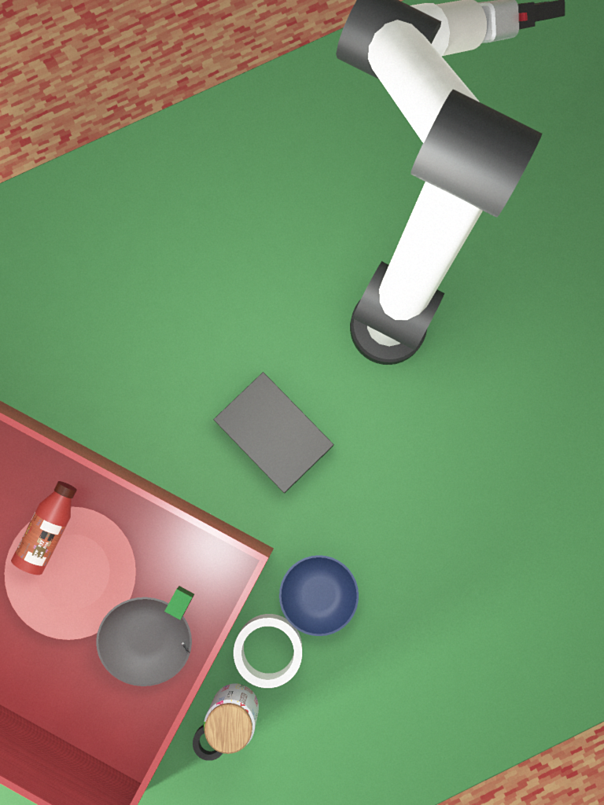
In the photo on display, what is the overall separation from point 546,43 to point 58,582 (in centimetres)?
113.6

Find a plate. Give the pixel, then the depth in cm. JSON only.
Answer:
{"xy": [75, 578], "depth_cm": 137.1}

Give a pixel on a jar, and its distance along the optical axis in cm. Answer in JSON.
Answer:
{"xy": [231, 718], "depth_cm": 122.5}

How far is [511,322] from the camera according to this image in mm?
1418

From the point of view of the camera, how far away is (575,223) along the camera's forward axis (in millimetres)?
1434

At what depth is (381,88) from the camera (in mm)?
1458

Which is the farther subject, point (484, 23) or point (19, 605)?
point (19, 605)

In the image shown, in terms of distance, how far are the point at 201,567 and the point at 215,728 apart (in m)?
0.244

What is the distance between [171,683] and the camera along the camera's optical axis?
4.458ft

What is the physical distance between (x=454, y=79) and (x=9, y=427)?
841 mm

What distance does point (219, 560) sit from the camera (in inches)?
54.24

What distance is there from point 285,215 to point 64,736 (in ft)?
2.805

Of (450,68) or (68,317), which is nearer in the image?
(450,68)

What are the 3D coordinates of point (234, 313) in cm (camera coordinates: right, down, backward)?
(-10.4, -13.8, -142.0)

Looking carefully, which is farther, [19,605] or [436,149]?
[19,605]

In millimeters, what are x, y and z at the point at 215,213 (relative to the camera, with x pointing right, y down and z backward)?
(-135, -297, -1437)

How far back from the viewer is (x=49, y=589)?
53.91 inches

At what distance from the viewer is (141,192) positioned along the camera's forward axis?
144.0 cm

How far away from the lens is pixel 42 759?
4.088 feet
